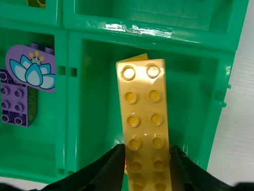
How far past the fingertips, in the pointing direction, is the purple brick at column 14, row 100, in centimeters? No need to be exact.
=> The along-axis distance from the fingertips to the purple brick at column 14, row 100 works out to 8 cm.
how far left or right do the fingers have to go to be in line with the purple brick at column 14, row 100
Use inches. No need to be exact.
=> The left-right offset of the purple brick at column 14, row 100 with respect to the end effector is 6 in to the left.
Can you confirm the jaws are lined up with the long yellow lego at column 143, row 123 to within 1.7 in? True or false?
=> True
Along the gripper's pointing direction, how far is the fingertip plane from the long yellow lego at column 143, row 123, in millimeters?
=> The forward distance from the fingertips along the gripper's pointing direction to the long yellow lego at column 143, row 123 is 5 mm.
